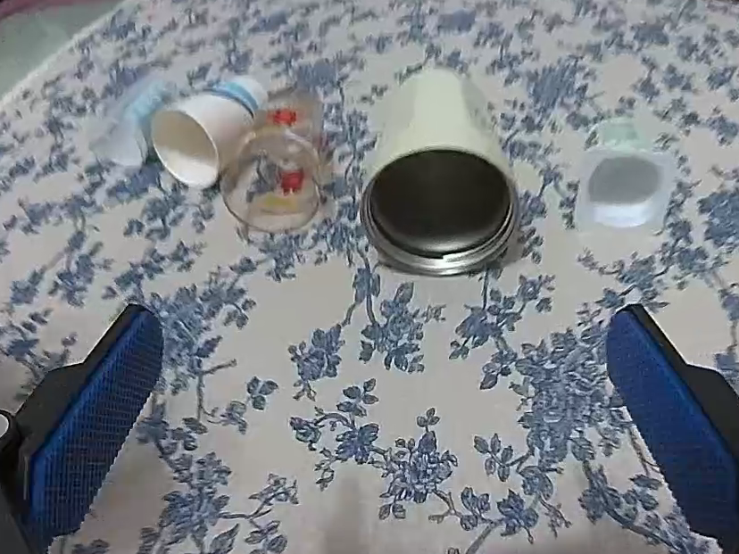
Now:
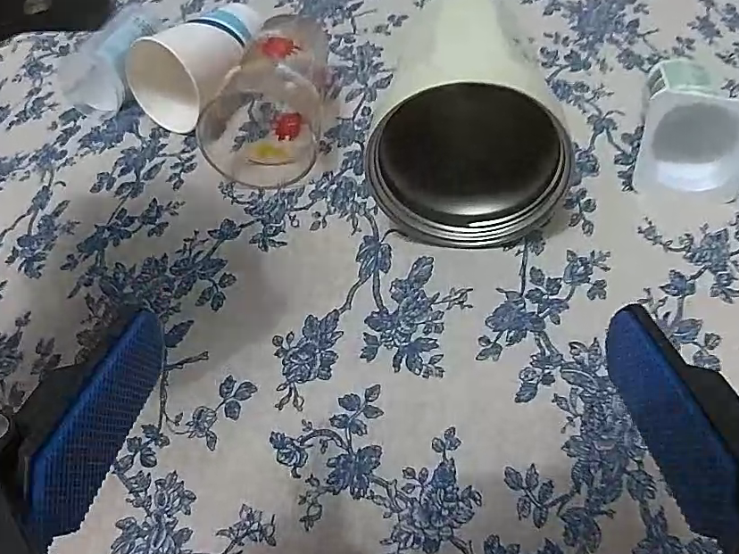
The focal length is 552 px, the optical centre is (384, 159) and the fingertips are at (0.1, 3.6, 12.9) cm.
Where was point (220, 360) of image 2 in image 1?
[246, 366]
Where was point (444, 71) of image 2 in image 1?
[419, 139]
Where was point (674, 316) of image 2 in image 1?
[607, 323]
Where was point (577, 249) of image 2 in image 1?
[527, 274]
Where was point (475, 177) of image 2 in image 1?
[445, 221]
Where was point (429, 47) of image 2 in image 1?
[408, 119]
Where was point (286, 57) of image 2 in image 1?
[291, 125]
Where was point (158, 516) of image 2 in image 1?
[199, 488]
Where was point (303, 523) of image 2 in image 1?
[318, 484]
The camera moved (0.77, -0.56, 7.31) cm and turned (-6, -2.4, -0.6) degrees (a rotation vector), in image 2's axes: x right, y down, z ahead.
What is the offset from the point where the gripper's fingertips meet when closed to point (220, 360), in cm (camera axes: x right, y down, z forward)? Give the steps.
Match in image 1: (246, 366)
Lens distortion: large, but it mostly cancels out here
Without the rotation = (246, 366) rotated by (6, 2.4, 0.6) degrees = (273, 299)
Shift in y = 299 - 360 = -61 px
Pixels from centre = 299 - 159 = 140 px
Depth = (focal length * move down - pixels from centre * move ahead) / shift = (552 * (-0.56) - 140 * 7.31) / (-61) = (-309.12 - 1023.4) / (-61) = -1332.52 / (-61) = 21.8 cm
Right of the camera: about -7.1 cm
Down from the camera: about 8.6 cm
From the fingertips = (right, down, depth) - fingertips = (-7.1, 8.6, 21.8) - (0.1, 3.6, 12.9) = (-7.2, 5.0, 8.9) cm
Between the fingers? no
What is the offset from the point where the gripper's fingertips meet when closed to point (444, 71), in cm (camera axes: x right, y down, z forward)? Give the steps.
Match in image 1: (419, 139)
Lens distortion: too large to triangulate
Depth: about 21.8 cm
Right of the camera = (x - centre x) * depth / focal length = (444 - 384) * 21.8 / 552 = 2.4 cm
Down from the camera = (y - centre y) * depth / focal length = (71 - 159) * 21.8 / 552 = -3.5 cm
From the fingertips = (right, down, depth) - fingertips = (2.4, -3.5, 21.8) - (0.1, 3.6, 12.9) = (2.3, -7.1, 8.9) cm
Between the fingers? no
